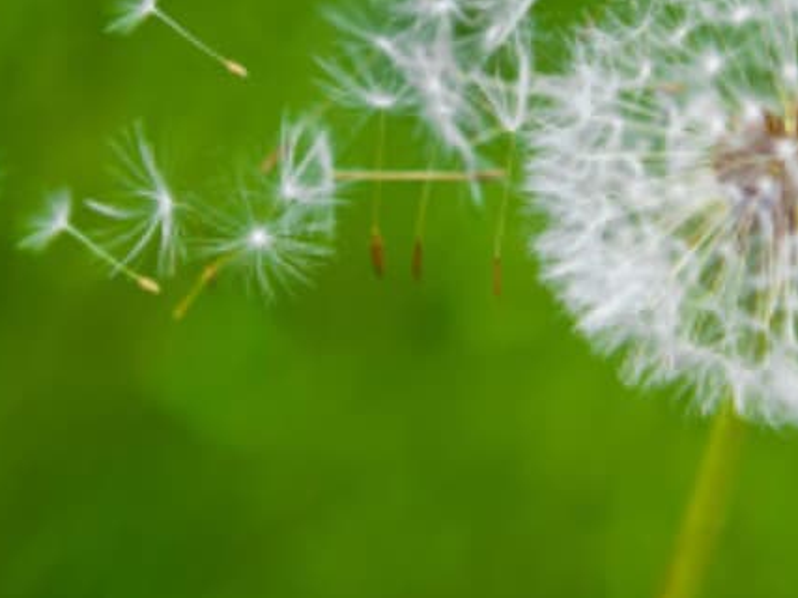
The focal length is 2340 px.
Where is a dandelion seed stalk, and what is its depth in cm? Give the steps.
Position in the image: (415, 174)
Edges: (335, 176), (505, 174)
Apparent size = sqrt((505 - 335)^2 + (176 - 174)^2) = 170 px
Physical size ≈ 1.5 cm
Distance = focal length * physical size / apparent size = 2340 * 1.5 / 170 = 20.6 cm
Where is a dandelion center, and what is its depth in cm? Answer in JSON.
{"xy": [793, 169], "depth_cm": 20.6}
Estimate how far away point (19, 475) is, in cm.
26.7
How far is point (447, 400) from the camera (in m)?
0.272
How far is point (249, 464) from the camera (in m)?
0.269
